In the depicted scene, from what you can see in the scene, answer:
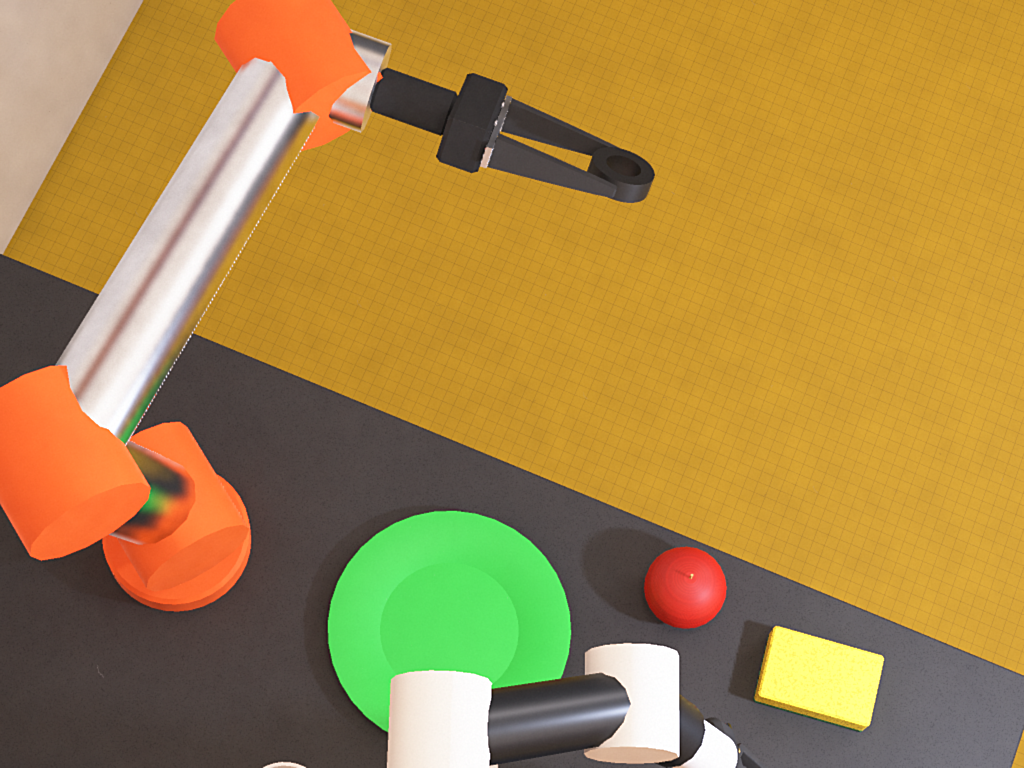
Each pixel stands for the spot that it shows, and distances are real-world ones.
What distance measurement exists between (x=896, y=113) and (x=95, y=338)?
1.752 meters

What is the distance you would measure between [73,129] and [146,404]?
4.745 feet

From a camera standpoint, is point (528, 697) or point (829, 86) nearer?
point (528, 697)

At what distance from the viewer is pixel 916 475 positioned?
289.8 cm

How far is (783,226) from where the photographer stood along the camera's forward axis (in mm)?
3018

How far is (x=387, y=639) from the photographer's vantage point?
1.962m

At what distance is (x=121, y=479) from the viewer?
158.9 centimetres

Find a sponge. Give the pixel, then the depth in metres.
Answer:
(818, 679), 1.944 metres

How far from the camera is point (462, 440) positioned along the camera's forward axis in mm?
2876

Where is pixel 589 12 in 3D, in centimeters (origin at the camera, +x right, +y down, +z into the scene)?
(11.6, -55.8, 312.2)

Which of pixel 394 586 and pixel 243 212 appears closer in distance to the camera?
pixel 243 212

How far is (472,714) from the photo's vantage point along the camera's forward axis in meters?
1.485

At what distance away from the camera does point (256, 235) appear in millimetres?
2964

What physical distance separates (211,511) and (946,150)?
1.608 metres

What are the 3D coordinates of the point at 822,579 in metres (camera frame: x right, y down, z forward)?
(0.424, 0.267, 2.838)

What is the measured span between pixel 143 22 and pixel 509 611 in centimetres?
143.3

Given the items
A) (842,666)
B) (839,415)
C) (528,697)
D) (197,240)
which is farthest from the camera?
(839,415)

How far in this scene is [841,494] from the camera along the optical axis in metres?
2.881
